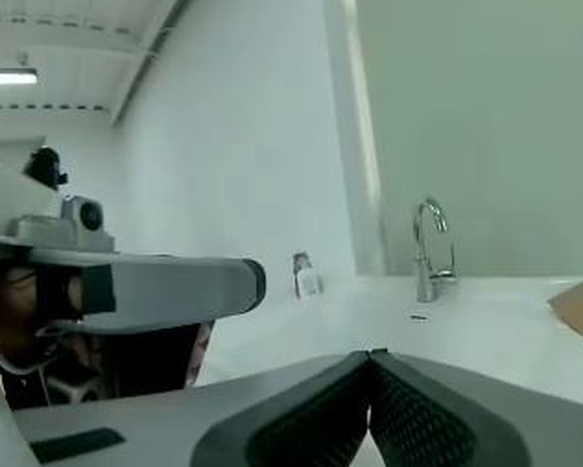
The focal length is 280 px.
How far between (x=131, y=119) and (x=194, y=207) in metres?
2.055

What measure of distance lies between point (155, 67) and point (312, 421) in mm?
2981

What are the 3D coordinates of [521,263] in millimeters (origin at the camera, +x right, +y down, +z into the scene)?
(638, 98, 601)

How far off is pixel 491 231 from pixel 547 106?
397 mm

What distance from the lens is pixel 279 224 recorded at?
111.7cm

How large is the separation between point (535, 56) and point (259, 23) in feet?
3.743

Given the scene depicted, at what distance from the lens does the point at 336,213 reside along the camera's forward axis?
887 millimetres

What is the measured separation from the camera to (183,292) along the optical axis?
0.122m

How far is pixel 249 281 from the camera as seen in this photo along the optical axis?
5.27 inches

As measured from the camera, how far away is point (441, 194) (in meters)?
0.760

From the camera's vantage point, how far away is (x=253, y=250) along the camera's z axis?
128.7 cm

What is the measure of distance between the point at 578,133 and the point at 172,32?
2720mm

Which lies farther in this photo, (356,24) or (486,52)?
(356,24)

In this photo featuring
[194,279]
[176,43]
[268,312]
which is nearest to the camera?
[194,279]

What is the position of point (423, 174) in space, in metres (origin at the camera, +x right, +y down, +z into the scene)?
(0.416, -0.190, 0.797)

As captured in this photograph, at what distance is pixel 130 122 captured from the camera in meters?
3.025

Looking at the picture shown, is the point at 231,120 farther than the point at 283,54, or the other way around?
the point at 231,120

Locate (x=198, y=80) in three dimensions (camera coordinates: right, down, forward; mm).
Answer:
(-611, -912, 1592)

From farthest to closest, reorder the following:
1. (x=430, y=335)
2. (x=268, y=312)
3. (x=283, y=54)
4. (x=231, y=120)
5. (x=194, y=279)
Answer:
(x=231, y=120) > (x=283, y=54) > (x=268, y=312) > (x=430, y=335) > (x=194, y=279)

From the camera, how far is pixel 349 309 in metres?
0.757

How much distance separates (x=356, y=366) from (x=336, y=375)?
0.010m

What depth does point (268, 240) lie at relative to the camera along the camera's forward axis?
1.187 m

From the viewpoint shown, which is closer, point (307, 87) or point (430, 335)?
point (430, 335)
